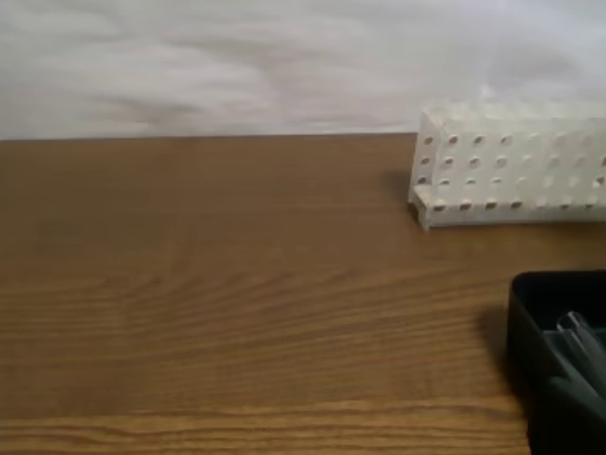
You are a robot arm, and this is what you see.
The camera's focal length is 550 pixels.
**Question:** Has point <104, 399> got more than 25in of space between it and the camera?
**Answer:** No

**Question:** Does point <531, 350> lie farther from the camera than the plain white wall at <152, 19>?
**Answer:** No

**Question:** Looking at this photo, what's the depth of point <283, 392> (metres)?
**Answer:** 0.321m

